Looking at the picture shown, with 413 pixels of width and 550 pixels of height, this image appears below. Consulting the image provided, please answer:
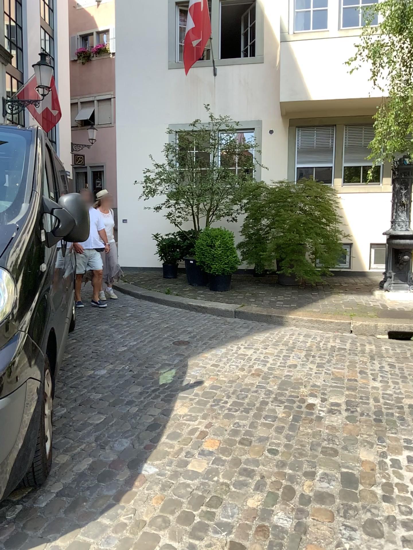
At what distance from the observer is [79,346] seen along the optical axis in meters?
4.59

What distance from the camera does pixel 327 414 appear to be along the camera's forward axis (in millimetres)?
3111

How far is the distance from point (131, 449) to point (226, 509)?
74 centimetres

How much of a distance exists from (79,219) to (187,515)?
5.35 ft

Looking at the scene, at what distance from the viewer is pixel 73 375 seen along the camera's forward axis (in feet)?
12.3

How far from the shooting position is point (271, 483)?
2297 millimetres

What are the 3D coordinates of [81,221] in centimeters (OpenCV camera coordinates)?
(-72, -30, 263)

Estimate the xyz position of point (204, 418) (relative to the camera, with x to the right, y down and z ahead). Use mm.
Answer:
(-20, 958, 3008)

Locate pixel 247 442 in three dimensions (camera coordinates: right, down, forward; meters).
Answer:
(0.24, 1.00, 2.71)

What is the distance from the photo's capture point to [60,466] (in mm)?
2422

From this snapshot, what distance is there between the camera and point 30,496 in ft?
7.11

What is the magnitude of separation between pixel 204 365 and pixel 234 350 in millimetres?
631

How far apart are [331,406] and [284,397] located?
0.34m

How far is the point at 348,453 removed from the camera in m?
2.60

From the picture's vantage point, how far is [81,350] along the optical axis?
175 inches

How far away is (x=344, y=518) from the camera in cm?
204

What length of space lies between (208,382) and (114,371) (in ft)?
2.70
